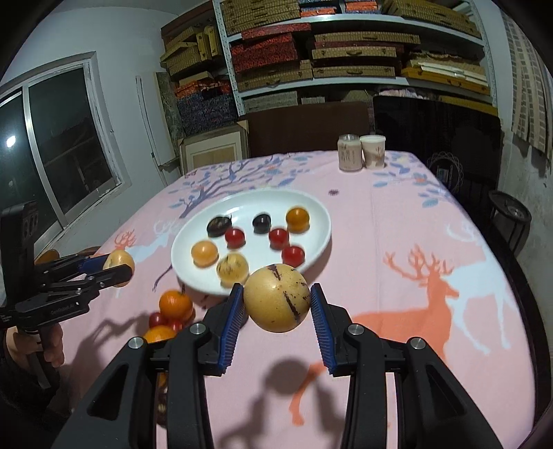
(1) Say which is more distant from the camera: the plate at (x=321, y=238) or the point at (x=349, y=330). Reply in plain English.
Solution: The plate at (x=321, y=238) lies farther out.
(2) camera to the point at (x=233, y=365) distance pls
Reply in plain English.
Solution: The depth is 18.9 centimeters.
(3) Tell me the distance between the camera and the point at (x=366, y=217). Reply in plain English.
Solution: Maybe 35.0 centimeters.
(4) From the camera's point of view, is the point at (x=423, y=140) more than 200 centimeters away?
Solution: no
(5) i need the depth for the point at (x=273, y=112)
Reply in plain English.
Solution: Roughly 127.9 centimeters.
